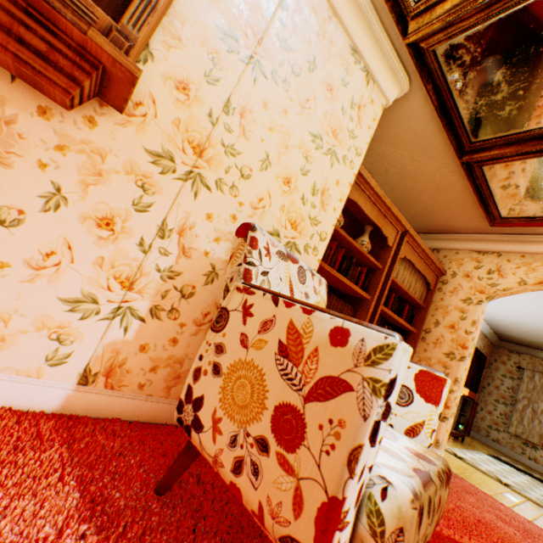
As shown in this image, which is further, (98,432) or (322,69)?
(322,69)

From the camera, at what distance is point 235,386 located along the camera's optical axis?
2.93 feet

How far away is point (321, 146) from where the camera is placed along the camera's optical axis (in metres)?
2.03

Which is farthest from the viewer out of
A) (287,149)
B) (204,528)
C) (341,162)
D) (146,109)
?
(341,162)

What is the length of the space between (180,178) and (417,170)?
10.1ft

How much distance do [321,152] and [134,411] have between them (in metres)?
2.07

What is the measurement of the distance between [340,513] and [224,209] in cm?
144

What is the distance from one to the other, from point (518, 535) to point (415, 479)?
2.72 meters

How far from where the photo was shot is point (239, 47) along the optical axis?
1.57 meters

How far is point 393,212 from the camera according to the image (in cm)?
312

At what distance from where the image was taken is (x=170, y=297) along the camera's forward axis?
1.51m

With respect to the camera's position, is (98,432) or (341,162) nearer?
(98,432)

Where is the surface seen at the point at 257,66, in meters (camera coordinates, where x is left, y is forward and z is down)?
(0.08, 1.65, -1.24)

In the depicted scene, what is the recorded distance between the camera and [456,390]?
360 centimetres

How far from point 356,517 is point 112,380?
1.25m

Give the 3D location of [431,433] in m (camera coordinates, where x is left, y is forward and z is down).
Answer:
(-0.73, 1.24, 0.74)

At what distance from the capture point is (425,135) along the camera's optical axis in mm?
2850

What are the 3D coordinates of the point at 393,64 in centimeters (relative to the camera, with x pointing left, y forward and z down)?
(-101, 225, -172)

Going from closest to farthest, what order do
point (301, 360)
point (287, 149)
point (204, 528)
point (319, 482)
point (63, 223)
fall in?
point (319, 482), point (301, 360), point (204, 528), point (63, 223), point (287, 149)

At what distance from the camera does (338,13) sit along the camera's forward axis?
1.93m

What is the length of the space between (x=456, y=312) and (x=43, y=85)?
475cm

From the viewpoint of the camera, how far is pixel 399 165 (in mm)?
3410

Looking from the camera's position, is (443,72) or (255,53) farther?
(443,72)
